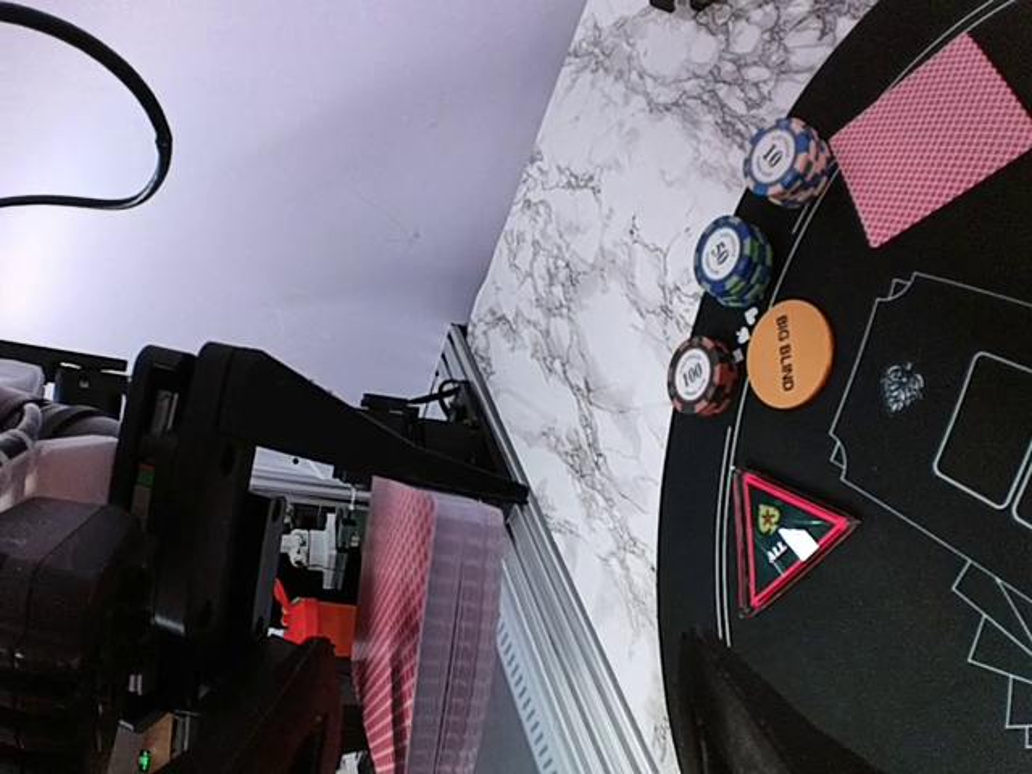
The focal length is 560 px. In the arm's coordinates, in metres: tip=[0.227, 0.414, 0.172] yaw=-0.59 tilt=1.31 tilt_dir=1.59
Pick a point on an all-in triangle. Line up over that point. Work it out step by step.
All-in triangle: pixel (786, 531)
Going straight down, the gripper lands at: (508, 665)
Gap right in the image ≈ -0.047 m, ignoring height (the point only appears right of the landing spot because of the viewpoint)
Gap up in the image ≈ 0.041 m
Image right, in the arm's axes = (cos(yaw), sin(yaw)) = (cos(-0.59), sin(-0.59)) = (0.831, -0.556)
Image up, in the arm's axes = (-sin(yaw), cos(yaw)) = (0.556, 0.831)
Move = gap right × image right + gap up × image up = -0.047 × (0.831, -0.556) + 0.041 × (0.556, 0.831) = (-0.016, 0.060) m
Goal = tip + move = (0.227, 0.414) + (-0.016, 0.060) = (0.211, 0.474) m
Distance to move = √((-0.016)² + 0.060²) = 0.062 m
Already lined up (within 0.02 m)? 0.062 ≥ 0.02, so no
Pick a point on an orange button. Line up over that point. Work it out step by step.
Orange button: pixel (794, 342)
Going straight down, the gripper lands at: (508, 665)
Gap right in the image ≈ -0.022 m, ignoring height (the point only appears right of the landing spot because of the viewpoint)
Gap up in the image ≈ 0.119 m
Image right, in the arm's axes = (cos(yaw), sin(yaw)) = (cos(-0.59), sin(-0.59)) = (0.831, -0.556)
Image up, in the arm's axes = (-sin(yaw), cos(yaw)) = (0.556, 0.831)
Move = gap right × image right + gap up × image up = -0.022 × (0.831, -0.556) + 0.119 × (0.556, 0.831) = (0.048, 0.111) m
Goal = tip + move = (0.227, 0.414) + (0.048, 0.111) = (0.275, 0.525) m
Distance to move = √(0.048² + 0.111²) = 0.121 m
Already lined up (within 0.02 m)? 0.121 ≥ 0.02, so no
